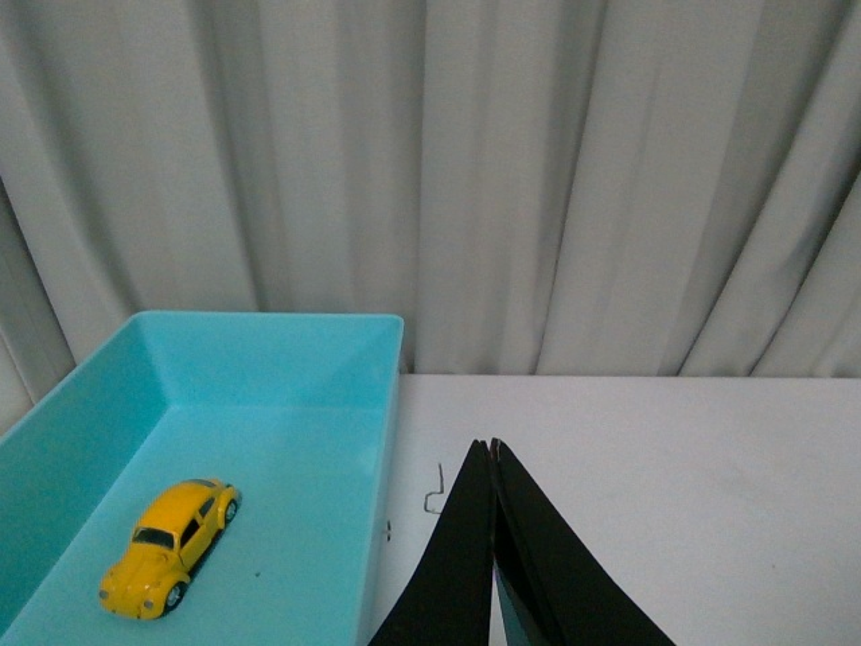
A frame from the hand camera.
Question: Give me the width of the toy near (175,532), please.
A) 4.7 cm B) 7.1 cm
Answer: A) 4.7 cm

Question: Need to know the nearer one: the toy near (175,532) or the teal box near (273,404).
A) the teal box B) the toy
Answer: B) the toy

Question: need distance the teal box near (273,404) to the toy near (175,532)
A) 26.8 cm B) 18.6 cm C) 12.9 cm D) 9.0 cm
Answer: B) 18.6 cm

